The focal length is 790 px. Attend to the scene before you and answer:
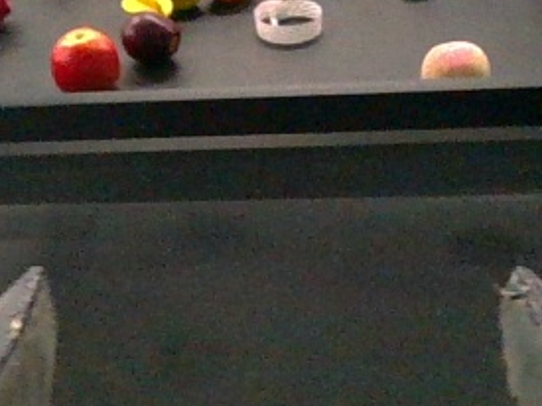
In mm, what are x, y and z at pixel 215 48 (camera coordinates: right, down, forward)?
(-80, -223, 1114)

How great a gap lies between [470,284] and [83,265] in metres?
0.36

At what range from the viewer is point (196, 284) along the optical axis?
2.464 feet

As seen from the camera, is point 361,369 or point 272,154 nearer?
point 361,369

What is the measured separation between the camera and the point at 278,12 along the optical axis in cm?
115.4

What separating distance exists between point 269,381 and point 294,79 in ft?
1.58

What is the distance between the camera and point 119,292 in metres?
0.75

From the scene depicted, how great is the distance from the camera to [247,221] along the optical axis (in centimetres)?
81.3

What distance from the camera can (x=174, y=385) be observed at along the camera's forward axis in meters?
0.67

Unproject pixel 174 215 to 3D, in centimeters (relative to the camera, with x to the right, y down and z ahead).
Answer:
(-10.2, 1.3, 82.7)

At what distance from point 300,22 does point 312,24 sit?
0.04 m

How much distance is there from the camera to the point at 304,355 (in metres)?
0.68

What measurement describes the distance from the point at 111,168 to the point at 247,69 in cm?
30.7

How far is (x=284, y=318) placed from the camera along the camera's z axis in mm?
715

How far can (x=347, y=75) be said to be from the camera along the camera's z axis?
1.03 m

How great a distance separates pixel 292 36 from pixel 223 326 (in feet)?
1.76

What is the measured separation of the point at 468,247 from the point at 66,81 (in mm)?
564

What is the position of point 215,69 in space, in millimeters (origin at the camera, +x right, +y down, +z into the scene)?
(-76, -183, 1068)

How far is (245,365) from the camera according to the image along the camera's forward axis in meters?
0.68
